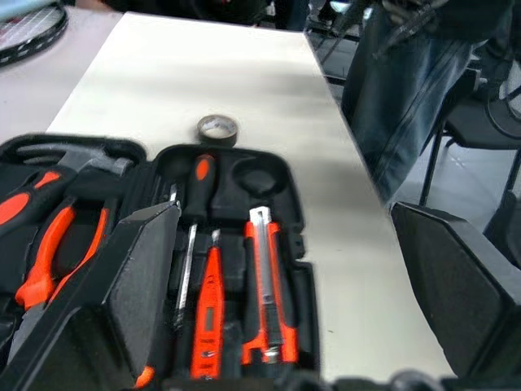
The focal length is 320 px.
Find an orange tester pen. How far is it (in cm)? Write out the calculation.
Position in the image: (210, 309)
Edges: (197, 310), (224, 312)
Size in pixels = sqrt((224 - 197)**2 + (312 - 310)**2) = 27 px
True size ~ 1.8 cm
Depth = focal length * true size / size in pixels = 320 * 1.8 / 27 = 21.3 cm
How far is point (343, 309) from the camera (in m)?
0.262
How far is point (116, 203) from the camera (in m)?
0.273
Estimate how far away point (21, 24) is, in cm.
51.9
